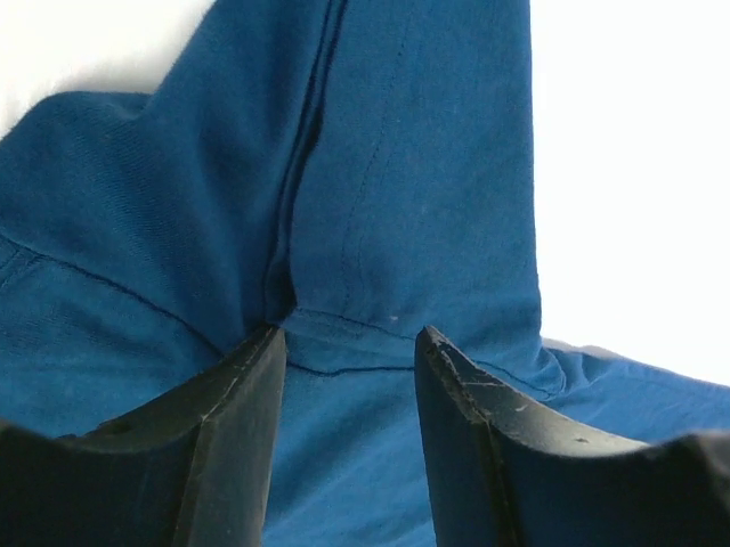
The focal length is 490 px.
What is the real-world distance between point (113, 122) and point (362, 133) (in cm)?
6.4

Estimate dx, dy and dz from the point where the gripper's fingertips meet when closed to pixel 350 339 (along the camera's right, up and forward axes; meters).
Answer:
(0.001, -0.002, 0.015)

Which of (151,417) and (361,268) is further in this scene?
(361,268)

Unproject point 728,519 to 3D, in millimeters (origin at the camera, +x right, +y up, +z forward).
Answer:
(22, -15, 31)

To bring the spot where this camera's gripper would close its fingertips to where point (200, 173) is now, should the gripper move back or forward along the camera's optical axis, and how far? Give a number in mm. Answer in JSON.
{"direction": "back", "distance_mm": 26}

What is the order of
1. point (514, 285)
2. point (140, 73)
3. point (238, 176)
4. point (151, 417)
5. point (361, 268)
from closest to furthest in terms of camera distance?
point (151, 417) → point (140, 73) → point (238, 176) → point (361, 268) → point (514, 285)

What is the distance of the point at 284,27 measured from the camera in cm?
11.9

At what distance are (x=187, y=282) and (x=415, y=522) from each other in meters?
0.166

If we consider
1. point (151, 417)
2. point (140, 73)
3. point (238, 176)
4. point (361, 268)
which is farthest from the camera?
point (361, 268)

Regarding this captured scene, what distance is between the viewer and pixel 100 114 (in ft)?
0.354

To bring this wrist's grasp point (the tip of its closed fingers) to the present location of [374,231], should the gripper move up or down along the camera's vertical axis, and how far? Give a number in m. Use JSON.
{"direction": "up", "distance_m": 0.032}

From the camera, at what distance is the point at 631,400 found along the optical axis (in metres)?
0.269

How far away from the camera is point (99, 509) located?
0.046 m

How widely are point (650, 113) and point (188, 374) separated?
0.192 metres

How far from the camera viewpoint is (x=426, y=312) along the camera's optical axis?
174mm

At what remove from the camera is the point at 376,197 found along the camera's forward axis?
0.146 metres

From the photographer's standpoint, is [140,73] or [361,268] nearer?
[140,73]

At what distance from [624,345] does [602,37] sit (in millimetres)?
156

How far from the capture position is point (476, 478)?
71 millimetres

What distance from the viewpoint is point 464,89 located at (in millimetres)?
147

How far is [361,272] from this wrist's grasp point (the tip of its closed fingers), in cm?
2.1

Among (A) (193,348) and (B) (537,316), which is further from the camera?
(B) (537,316)

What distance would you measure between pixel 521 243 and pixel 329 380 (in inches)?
3.28

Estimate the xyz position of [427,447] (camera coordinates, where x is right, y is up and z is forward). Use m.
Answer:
(0.014, -0.041, 0.116)

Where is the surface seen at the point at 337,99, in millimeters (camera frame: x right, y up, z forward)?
(-8, 47, 132)

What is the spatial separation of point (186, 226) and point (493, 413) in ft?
0.289

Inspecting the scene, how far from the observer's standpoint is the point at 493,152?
0.159m
